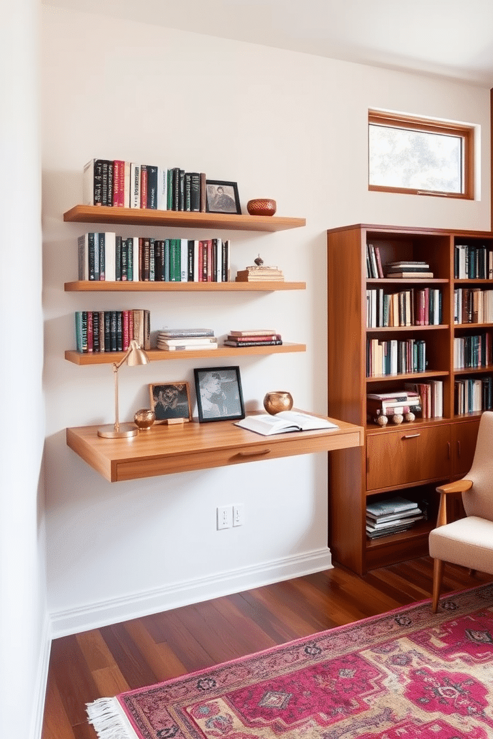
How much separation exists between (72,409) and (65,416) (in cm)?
4

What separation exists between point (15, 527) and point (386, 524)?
242cm

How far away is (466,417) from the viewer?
12.3 feet

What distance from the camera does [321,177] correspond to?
3401 millimetres

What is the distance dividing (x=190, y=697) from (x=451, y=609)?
4.23 feet

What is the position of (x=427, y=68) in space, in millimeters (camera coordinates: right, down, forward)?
(1046, -1743, 3587)

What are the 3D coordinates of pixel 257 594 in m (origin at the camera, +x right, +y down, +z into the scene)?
(0.06, 1.10, 3.24)

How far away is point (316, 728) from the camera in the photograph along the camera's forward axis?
222cm

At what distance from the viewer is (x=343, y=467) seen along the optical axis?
11.5ft

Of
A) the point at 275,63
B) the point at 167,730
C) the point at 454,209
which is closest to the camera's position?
the point at 167,730

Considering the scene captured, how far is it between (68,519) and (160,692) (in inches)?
32.5

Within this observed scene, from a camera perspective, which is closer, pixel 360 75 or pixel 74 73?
pixel 74 73

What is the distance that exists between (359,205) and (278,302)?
764 millimetres

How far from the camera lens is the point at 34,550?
2.20 meters

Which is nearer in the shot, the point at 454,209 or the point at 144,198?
the point at 144,198

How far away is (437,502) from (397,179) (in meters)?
1.92

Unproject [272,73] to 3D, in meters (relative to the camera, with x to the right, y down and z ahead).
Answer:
(0.13, -1.52, 3.21)

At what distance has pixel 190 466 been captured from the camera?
8.38 ft

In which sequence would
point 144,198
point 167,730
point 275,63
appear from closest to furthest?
point 167,730 → point 144,198 → point 275,63

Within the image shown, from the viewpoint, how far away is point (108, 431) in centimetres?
278

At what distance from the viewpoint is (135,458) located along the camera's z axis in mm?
2420

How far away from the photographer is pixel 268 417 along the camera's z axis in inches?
119

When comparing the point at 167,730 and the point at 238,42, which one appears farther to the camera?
the point at 238,42
